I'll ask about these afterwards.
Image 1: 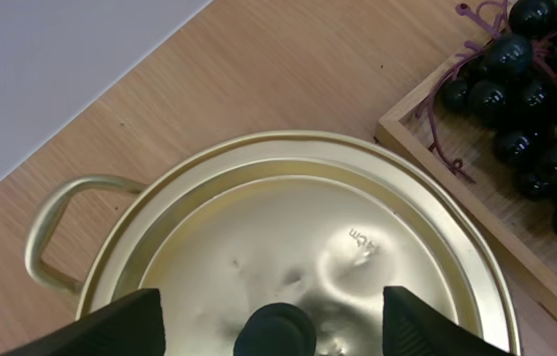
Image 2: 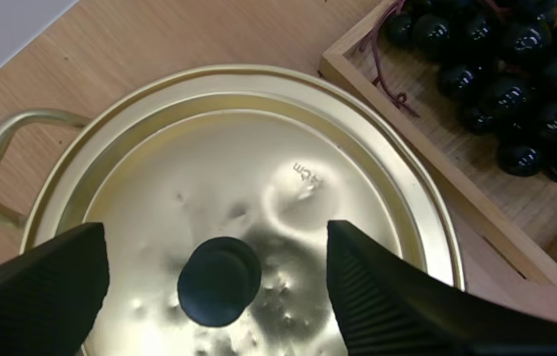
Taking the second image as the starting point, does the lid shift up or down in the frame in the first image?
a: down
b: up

a

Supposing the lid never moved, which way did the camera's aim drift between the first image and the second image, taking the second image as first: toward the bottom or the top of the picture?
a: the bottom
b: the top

b

